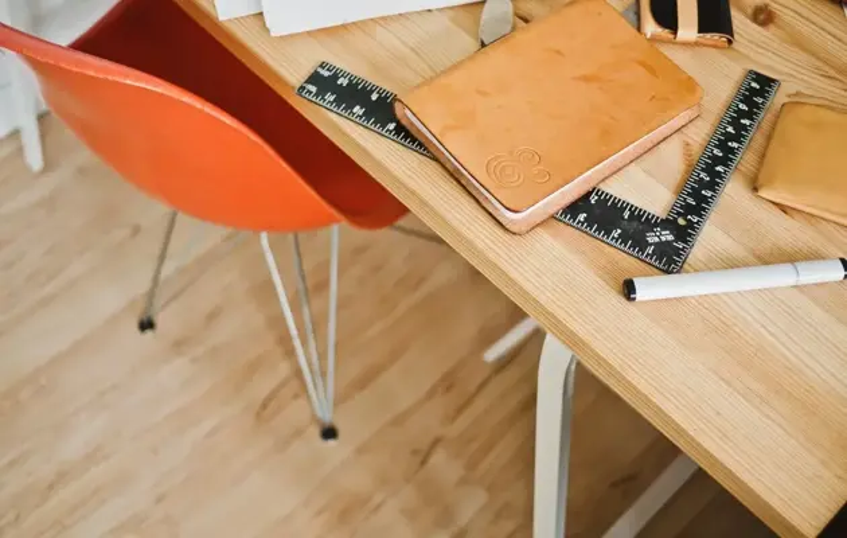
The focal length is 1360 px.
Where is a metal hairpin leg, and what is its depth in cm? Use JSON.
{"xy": [313, 361], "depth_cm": 216.6}
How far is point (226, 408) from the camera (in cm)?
217.3
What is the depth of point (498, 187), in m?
1.424
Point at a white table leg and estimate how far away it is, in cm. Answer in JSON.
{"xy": [26, 112], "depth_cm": 232.5}
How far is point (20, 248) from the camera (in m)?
2.311
